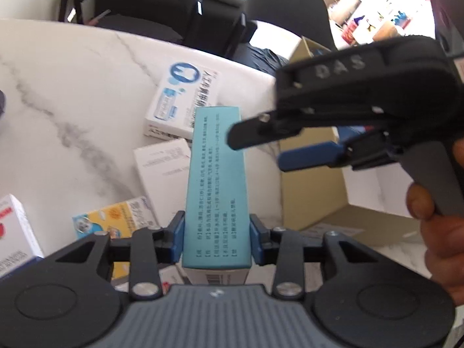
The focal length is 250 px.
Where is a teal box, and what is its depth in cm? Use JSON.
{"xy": [218, 220], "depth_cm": 13.9}
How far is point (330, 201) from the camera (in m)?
0.222
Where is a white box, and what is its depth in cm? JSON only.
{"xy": [163, 164], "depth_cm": 25.5}
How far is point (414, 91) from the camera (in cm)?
7.3
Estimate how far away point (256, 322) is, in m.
0.049
